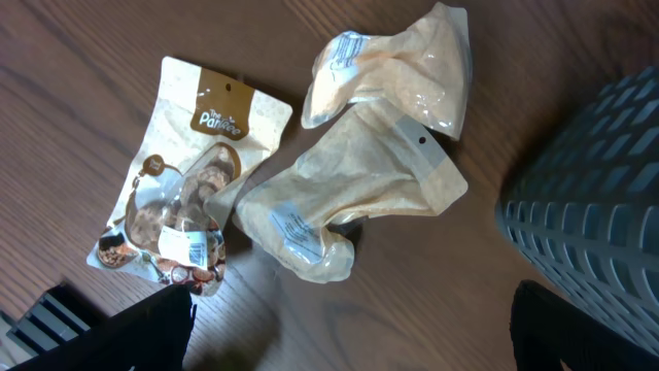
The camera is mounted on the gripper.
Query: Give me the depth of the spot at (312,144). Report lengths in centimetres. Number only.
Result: 37.5
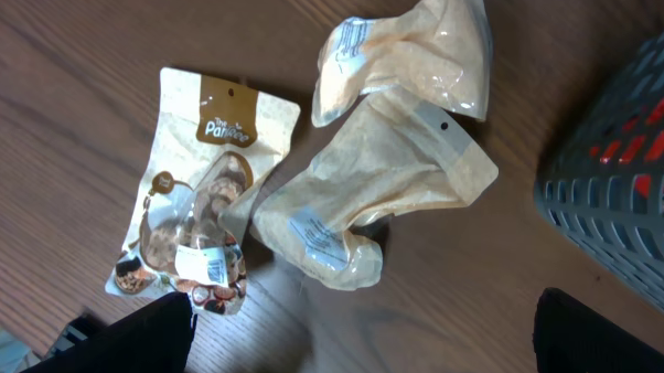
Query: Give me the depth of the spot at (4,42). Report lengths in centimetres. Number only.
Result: 37.4
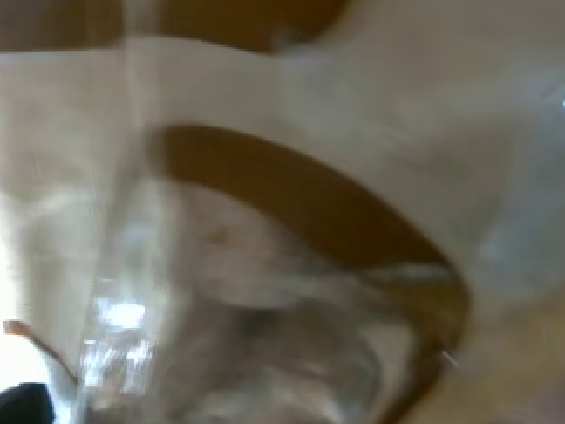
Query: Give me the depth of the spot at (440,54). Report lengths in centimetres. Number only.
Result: 7.7
